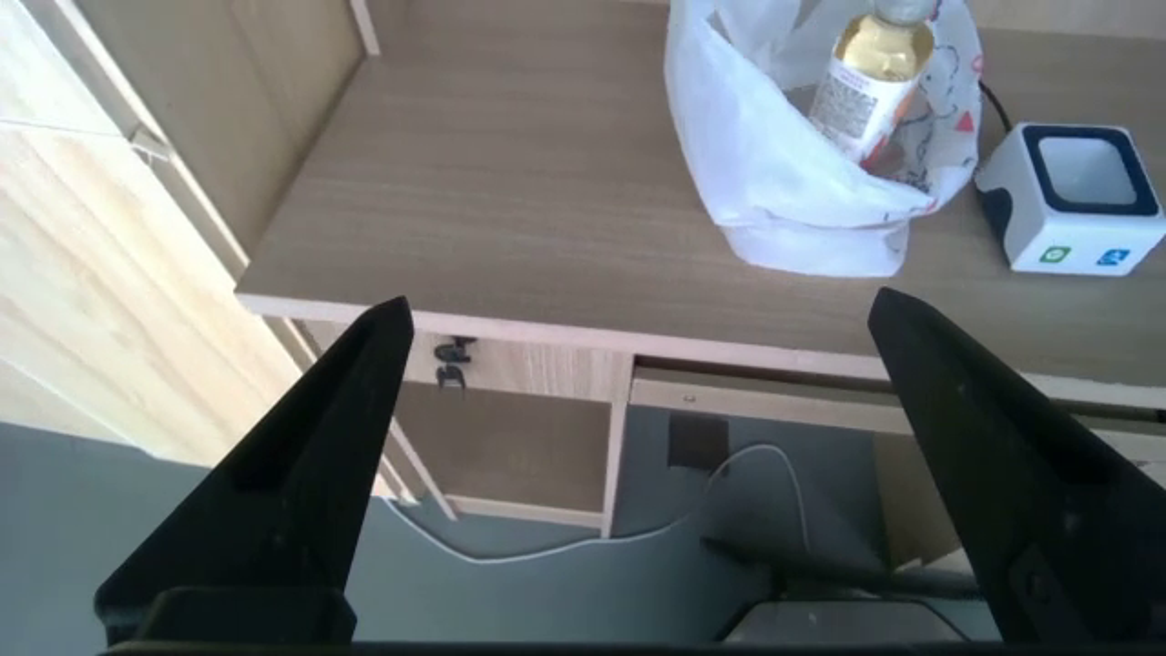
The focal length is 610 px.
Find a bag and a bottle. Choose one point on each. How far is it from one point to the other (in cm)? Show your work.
Bag: pixel (811, 217), depth ≈ 41.9 cm
Bottle: pixel (884, 46), depth ≈ 42.0 cm
Difference across the image ≈ 13.3 cm
Depth difference = 42.0 - 41.9 = 0.1 cm
Distance = √(difference across the image² + depth difference²) = √(13.3² + 0.1²) = 13.3 cm
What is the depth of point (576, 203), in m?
0.529
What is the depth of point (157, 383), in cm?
76.4
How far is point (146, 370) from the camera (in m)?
0.736
